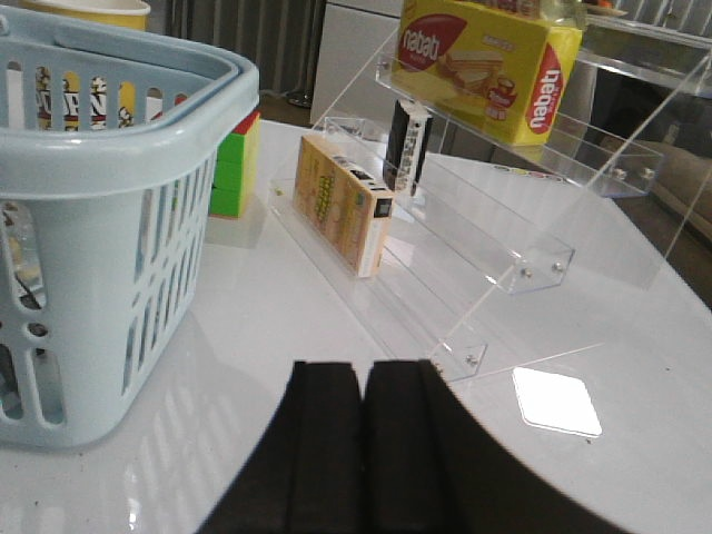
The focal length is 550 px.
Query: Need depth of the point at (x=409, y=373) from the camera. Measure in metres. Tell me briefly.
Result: Looks like 0.107 m.
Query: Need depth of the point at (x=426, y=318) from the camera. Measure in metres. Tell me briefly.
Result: Looks like 0.469 m.
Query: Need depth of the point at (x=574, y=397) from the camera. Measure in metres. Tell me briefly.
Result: Looks like 0.409 m.
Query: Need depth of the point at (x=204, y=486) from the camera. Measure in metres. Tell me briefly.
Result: Looks like 0.292 m.
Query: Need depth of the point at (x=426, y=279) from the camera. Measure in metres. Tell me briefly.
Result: Looks like 0.526 m.
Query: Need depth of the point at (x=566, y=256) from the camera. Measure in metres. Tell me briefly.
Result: Looks like 0.385 m.
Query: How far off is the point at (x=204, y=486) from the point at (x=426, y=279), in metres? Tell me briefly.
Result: Roughly 0.295 m.
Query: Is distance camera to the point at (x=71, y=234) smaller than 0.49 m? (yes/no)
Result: Yes.
